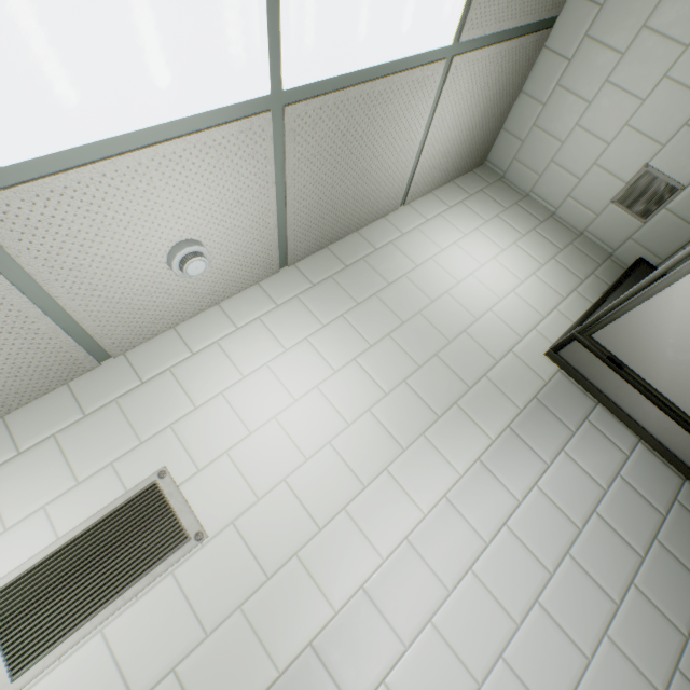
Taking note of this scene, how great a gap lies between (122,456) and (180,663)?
761 mm

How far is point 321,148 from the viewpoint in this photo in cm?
154

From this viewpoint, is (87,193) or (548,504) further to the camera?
(548,504)

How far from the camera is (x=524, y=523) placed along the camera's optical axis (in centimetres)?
151

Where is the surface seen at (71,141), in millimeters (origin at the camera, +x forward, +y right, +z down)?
(933, -739, -549)

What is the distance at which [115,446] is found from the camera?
1.45 m

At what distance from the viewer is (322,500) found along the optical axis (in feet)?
4.75

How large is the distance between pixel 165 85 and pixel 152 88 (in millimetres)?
38

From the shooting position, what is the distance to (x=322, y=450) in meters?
1.55

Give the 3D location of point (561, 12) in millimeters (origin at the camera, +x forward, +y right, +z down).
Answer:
(2018, 1264, -1945)

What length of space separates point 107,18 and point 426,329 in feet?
5.47

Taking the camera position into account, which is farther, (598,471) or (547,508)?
(598,471)

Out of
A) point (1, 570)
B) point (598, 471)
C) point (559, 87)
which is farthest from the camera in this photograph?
point (559, 87)

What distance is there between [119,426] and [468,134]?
264 cm

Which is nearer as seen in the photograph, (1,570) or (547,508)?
(1,570)

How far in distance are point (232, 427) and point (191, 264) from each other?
0.72 meters

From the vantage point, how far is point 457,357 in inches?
74.0

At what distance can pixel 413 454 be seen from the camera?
159 centimetres

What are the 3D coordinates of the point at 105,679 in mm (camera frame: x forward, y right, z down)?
(1110, -772, 1077)

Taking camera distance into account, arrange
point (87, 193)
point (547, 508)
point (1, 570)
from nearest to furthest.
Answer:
point (87, 193) → point (1, 570) → point (547, 508)

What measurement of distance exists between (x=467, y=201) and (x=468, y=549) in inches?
88.8

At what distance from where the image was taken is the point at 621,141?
2117mm

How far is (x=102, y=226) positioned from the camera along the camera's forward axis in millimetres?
1151
